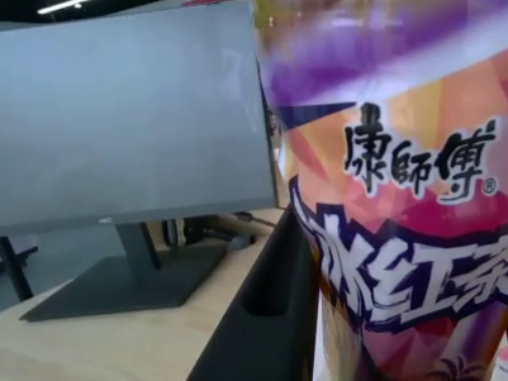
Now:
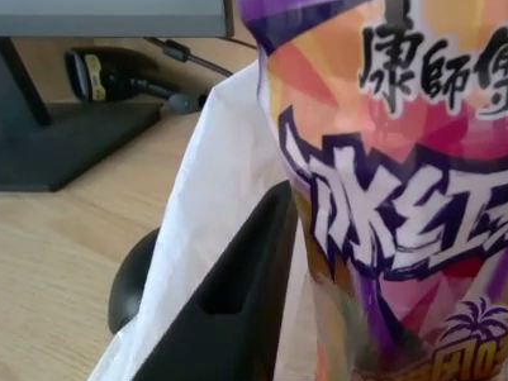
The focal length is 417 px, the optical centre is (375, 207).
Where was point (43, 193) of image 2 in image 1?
[173, 307]
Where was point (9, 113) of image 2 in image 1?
[138, 261]
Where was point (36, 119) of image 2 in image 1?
[154, 265]
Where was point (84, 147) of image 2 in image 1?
[189, 277]
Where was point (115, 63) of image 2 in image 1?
[193, 220]
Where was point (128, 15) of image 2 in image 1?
[221, 201]
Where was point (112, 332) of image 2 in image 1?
hidden
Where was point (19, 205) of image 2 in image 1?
[161, 316]
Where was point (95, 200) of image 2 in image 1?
[205, 308]
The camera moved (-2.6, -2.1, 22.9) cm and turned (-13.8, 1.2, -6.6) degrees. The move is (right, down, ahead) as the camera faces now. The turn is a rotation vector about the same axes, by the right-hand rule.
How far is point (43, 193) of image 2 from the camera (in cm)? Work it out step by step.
Same point in image 1: (173, 307)
Lens distortion: small
Corrected for the turn = (173, 307) rotated by (13.8, -1.2, 6.6) degrees = (162, 182)
Disparity in x = 162 − 43 = 119 px
Pixels from centre = 162 − 375 = -213 px
Depth = (focal length × move right − pixels from centre × move ahead) / disparity = (417 × (-2.6) − (-213) × 22.9) / 119 = (-1084.2 − (-4877.7)) / 119 = 3793.5 / 119 = 31.9 cm
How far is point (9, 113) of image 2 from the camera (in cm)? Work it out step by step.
Same point in image 1: (138, 261)
Lens distortion: small
Corrected for the turn = (138, 261) rotated by (13.8, -1.2, 6.6) degrees = (126, 132)
Disparity in x = 126 − 9 = 117 px
Pixels from centre = 126 − 375 = -249 px
Depth = (focal length × move right − pixels from centre × move ahead) / disparity = (417 × (-2.6) − (-249) × 22.9) / 117 = (-1084.2 − (-5702.1)) / 117 = 4617.9 / 117 = 39.5 cm
